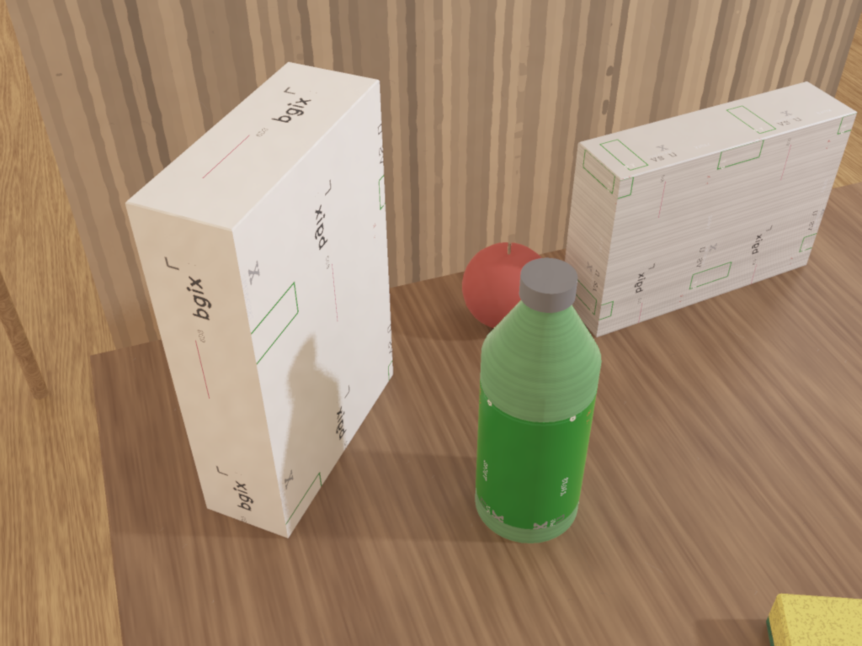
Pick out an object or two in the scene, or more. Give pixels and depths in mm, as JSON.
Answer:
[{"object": "box", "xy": [274, 288], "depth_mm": 491}]

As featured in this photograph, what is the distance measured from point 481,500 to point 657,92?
2.277ft

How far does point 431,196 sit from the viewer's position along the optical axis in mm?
1108

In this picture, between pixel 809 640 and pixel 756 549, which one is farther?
pixel 756 549

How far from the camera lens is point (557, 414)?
516 mm

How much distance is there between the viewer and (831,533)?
600 millimetres

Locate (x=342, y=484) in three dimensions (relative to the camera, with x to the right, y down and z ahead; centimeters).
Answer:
(-6.0, 10.8, 63.2)

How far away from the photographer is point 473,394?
0.69 m

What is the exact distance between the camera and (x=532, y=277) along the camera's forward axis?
491 mm

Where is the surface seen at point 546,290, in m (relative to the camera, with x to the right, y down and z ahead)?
(0.060, -0.017, 0.484)

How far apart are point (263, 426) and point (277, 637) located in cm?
12.6

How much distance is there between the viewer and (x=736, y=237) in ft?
2.42

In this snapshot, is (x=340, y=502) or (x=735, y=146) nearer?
(x=340, y=502)

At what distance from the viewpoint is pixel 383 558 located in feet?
1.93

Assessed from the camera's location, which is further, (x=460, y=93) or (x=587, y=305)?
(x=460, y=93)

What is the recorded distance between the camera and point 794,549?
23.26 inches

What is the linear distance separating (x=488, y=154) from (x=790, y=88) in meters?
0.42

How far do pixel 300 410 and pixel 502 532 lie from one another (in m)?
0.15
